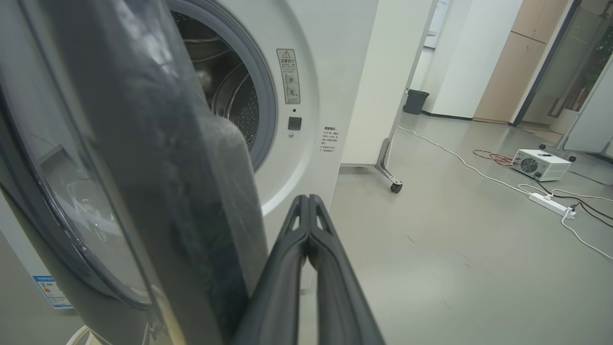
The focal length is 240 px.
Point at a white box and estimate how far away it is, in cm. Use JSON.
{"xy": [539, 165], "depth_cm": 167.1}
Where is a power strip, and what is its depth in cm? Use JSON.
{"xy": [550, 204], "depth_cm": 129.9}
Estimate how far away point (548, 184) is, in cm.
161.1
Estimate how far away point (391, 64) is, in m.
1.069
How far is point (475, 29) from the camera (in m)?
2.770
